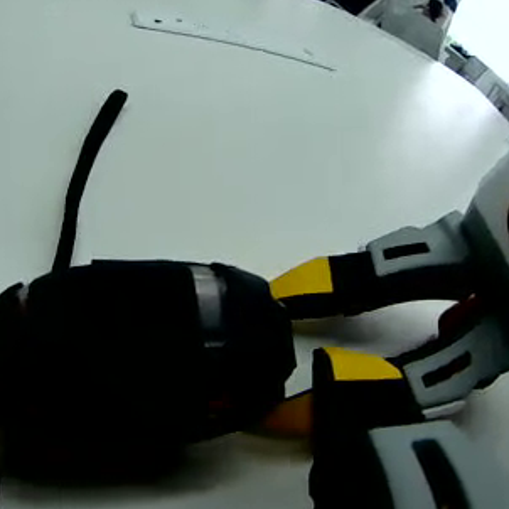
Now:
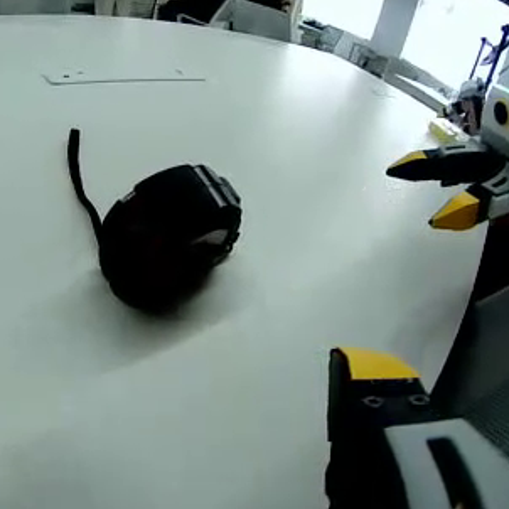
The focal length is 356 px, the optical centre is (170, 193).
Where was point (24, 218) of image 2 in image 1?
out of view
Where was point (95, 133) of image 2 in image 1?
[154, 101]
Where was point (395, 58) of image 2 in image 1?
out of view
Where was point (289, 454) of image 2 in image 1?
out of view
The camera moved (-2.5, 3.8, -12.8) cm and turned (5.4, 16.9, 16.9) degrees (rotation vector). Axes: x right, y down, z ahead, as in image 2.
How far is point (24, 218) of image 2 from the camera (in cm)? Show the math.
Same point in image 1: out of view, so can't triangulate
Depth by eye ≈ 26.3 cm
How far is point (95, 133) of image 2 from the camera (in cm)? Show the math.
Same point in image 1: (154, 101)
Lens distortion: small
Corrected for the turn = (154, 101) rotated by (-5.4, -16.9, -16.9) degrees = (24, 156)
Shift in x = 24 − 95 = -71 px
Pixels from centre = 24 − 170 = -146 px
Depth = (focal length × move right − pixels from centre × move ahead) / shift = (356 × (-2.5) − (-146) × (-12.8)) / (-71) = (-890 − 1868.8) / (-71) = -2758.8 / (-71) = 38.9 cm
